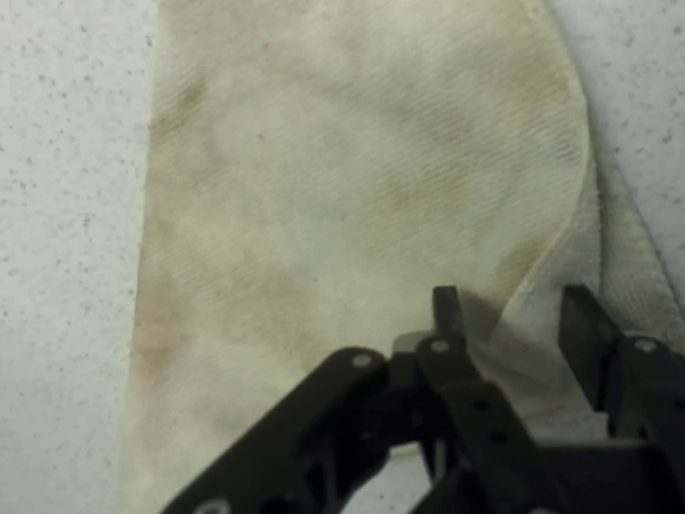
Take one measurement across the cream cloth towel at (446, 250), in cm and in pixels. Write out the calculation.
Physical size ~ 18.5 cm
Edges: (142, 250), (653, 250)
Apparent size = 653 - 142 = 511 px
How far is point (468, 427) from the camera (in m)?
0.09
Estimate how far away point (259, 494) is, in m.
0.08
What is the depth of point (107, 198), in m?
0.21
